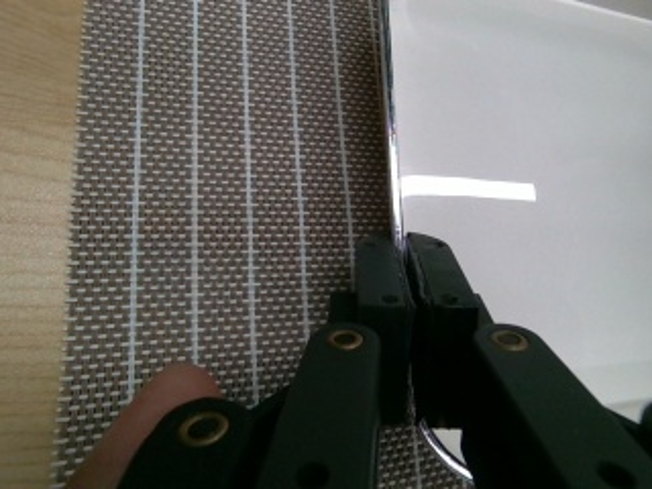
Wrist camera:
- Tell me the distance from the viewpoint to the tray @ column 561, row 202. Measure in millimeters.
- I'd estimate 134 mm.
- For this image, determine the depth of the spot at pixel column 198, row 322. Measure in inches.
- The depth is 4.0 in.
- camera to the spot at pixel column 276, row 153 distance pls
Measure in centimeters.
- That's 11.6 cm.
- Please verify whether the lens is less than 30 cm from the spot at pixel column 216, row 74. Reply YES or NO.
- YES.
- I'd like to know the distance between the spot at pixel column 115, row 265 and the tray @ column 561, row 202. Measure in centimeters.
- Approximately 12.6 cm.
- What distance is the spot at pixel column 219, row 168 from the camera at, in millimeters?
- It's roughly 111 mm from the lens.
